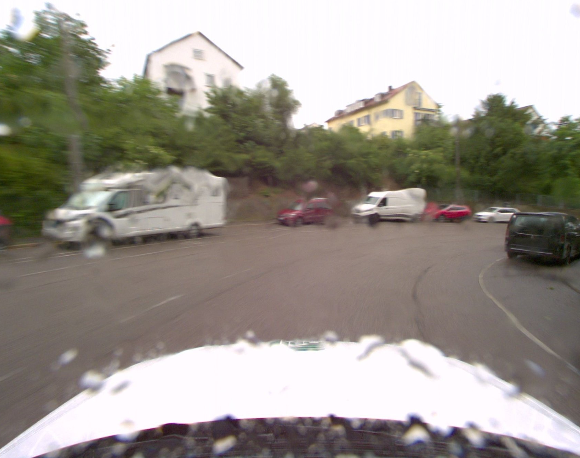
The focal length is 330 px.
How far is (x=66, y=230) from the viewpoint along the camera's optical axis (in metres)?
10.8

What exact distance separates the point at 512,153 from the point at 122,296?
3806cm

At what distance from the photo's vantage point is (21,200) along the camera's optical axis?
12802 mm

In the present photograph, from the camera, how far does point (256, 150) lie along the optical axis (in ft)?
84.7

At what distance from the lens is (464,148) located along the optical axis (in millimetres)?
36854

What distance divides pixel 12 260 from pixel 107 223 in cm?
288

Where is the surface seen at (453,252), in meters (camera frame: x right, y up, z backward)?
(6.75, -0.95, -13.72)

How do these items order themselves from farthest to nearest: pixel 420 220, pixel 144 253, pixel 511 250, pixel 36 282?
pixel 420 220 > pixel 511 250 > pixel 144 253 > pixel 36 282

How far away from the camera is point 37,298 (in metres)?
5.61

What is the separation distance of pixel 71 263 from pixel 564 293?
1204cm

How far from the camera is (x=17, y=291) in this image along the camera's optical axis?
6.08 meters

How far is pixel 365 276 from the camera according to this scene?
8346mm

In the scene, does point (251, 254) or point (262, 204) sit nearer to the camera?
point (251, 254)

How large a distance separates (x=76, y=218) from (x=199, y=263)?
5.08 meters

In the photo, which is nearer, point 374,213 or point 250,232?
point 250,232

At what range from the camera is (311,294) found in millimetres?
6329

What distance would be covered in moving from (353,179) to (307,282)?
87.1ft

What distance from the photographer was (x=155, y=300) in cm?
561

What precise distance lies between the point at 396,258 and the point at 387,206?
1567 centimetres

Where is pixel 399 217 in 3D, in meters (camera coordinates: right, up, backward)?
(9.06, 0.92, -27.37)

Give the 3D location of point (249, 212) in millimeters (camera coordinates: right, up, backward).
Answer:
(-2988, 1241, -24431)

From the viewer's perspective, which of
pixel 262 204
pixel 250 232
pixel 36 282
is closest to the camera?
pixel 36 282
